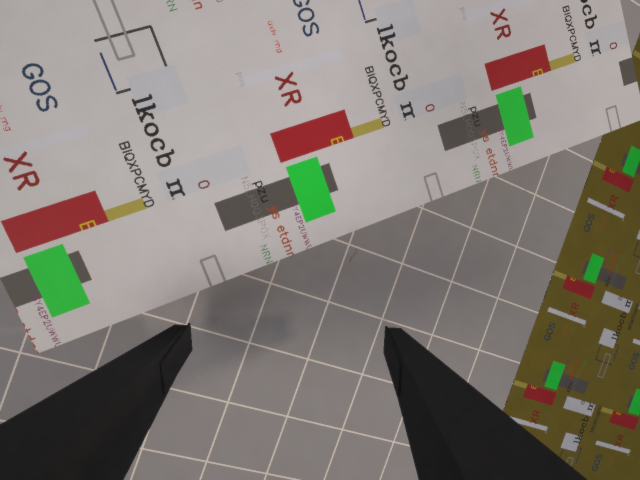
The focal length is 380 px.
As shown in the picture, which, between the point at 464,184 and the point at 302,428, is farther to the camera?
the point at 302,428

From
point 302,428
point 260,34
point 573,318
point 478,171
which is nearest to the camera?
point 260,34

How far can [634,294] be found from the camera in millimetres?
1183

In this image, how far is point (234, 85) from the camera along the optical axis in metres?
0.120

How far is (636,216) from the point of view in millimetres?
1160

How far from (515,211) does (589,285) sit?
121.8 cm

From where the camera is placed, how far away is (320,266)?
6.26 inches

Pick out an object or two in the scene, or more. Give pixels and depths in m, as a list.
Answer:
- book (266, 131): 0.124 m

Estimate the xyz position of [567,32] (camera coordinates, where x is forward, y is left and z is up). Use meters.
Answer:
(0.144, -0.095, 0.079)

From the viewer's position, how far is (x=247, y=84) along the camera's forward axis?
0.398ft

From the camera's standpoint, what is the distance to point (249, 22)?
0.393ft

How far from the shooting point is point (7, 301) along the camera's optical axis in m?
0.136

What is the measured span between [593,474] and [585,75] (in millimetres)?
1542

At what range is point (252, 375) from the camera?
0.157 metres

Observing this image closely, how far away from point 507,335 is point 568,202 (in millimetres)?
71

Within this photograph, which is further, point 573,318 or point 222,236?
point 573,318

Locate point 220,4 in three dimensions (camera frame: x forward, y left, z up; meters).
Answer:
(0.118, 0.031, 0.073)

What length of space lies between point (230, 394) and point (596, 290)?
133.2cm
